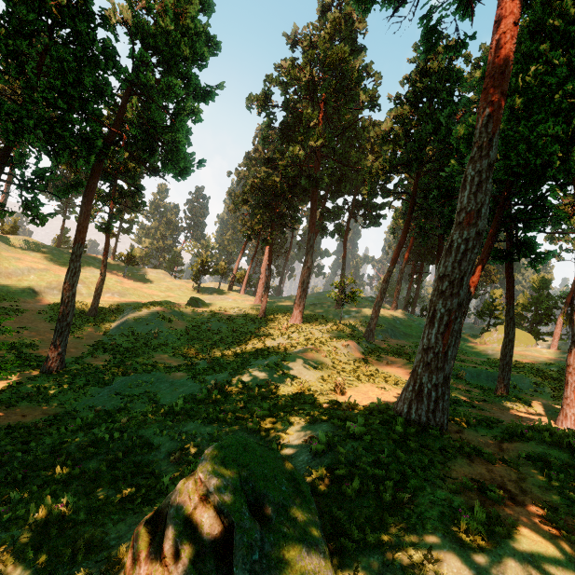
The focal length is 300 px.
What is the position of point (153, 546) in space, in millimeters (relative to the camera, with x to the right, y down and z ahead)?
(-2064, 3987, 4638)

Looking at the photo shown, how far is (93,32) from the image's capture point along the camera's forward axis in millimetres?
16491

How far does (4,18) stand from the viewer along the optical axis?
14562 mm

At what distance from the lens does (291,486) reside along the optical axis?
5.68m

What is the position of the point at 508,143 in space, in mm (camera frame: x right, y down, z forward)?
(11294, -7335, 15142)

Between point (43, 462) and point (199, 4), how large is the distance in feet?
90.3

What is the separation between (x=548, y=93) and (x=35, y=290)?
149 feet

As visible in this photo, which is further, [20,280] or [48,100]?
[20,280]

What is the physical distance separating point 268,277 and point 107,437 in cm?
2615

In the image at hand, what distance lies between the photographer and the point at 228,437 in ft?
19.4

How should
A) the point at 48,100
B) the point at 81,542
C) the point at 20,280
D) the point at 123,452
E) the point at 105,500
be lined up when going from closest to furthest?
the point at 81,542, the point at 105,500, the point at 123,452, the point at 48,100, the point at 20,280

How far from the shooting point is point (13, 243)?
44.6 meters

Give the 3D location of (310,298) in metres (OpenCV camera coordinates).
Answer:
(4.75, 2.27, 60.61)

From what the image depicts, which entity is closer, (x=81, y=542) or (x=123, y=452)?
(x=81, y=542)

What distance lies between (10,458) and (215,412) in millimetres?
6632

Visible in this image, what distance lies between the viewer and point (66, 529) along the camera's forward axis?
6544mm

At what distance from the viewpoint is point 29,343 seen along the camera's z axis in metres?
21.0

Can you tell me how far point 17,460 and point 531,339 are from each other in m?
52.8

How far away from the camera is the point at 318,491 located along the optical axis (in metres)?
6.58

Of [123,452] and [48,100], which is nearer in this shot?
[123,452]

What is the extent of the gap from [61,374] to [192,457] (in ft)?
41.2

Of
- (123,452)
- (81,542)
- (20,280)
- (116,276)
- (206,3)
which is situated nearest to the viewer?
(81,542)

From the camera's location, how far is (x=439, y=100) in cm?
3034
